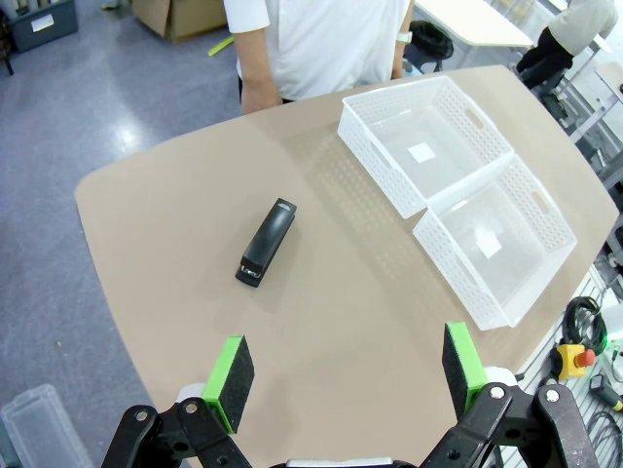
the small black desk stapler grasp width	3.2 centimeters.
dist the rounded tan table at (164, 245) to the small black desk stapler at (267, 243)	14.2 centimeters.
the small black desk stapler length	12.0 centimeters.
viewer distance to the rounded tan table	44.0 centimeters.
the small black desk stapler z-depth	41.9 centimeters.
